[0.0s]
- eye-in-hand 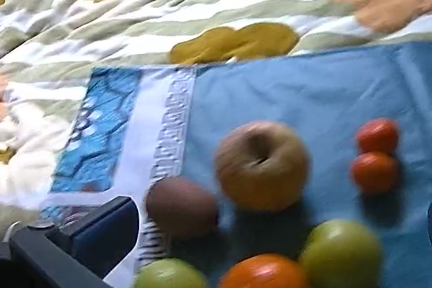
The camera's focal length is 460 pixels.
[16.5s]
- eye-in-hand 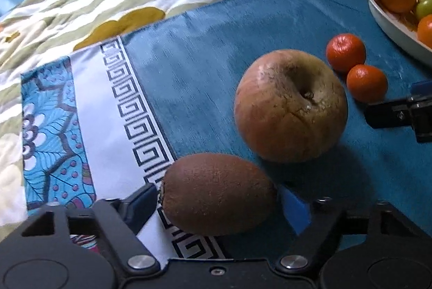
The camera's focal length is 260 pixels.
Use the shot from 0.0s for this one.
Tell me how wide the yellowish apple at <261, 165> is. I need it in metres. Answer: About 0.071 meters.
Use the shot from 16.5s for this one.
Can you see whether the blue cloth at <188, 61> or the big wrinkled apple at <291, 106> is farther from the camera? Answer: The blue cloth.
